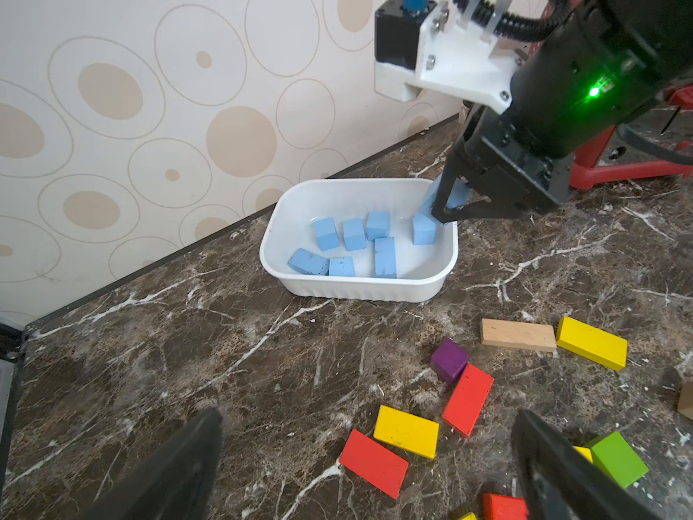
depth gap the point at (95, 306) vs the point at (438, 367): 6 in
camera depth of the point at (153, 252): 20 in
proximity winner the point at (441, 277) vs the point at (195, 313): the point at (441, 277)
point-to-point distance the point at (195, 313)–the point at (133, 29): 13 in
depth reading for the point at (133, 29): 13 in
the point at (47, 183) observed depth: 15 in
